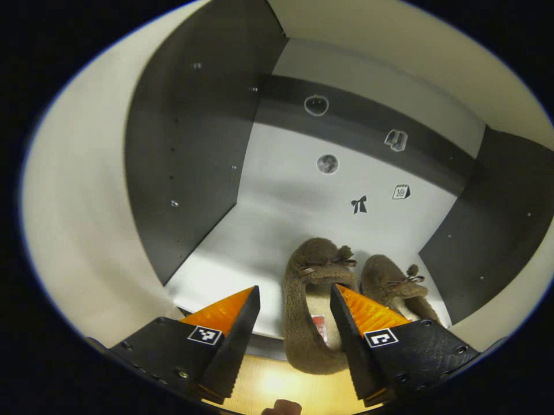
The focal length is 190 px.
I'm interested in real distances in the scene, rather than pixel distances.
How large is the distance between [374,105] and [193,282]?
41.2 centimetres

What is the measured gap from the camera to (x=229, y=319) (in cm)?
8.3

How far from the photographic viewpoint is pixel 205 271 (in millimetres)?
236

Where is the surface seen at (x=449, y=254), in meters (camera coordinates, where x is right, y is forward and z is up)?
(0.359, 0.251, -0.116)

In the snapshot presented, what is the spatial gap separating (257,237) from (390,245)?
333 millimetres

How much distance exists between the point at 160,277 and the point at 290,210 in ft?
0.98

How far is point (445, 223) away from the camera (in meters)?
0.29

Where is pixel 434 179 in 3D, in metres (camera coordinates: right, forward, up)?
(0.324, 0.276, 0.069)

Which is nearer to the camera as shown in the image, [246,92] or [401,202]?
[246,92]

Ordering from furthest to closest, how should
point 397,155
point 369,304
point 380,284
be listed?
point 397,155, point 380,284, point 369,304

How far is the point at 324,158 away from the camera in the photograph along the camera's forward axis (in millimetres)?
318

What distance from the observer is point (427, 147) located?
0.802 feet

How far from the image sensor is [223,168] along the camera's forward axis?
0.28 meters

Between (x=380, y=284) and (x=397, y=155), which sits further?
(x=397, y=155)

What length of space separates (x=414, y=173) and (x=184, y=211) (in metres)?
0.40

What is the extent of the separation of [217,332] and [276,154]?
326 mm

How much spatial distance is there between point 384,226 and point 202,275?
38.7 centimetres

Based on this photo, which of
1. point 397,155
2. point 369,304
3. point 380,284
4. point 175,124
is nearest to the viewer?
point 369,304

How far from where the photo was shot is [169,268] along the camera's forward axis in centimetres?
20.0

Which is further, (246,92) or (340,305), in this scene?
(246,92)

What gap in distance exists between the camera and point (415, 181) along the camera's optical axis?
0.29 m

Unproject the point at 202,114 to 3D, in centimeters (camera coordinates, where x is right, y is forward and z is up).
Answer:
(-8.1, 15.8, 10.8)

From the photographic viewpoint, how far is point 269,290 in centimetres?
23.1
